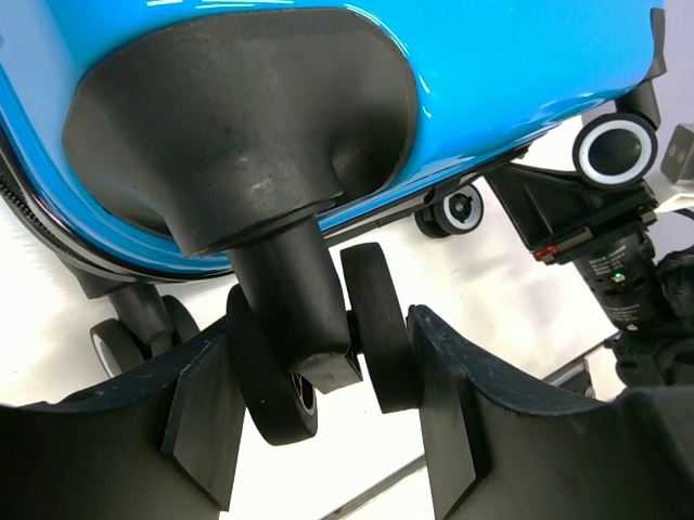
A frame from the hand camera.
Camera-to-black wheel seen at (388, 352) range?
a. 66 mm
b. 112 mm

b

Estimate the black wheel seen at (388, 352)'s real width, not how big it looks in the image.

13 mm

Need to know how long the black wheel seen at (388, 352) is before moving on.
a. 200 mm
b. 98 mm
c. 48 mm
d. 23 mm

c

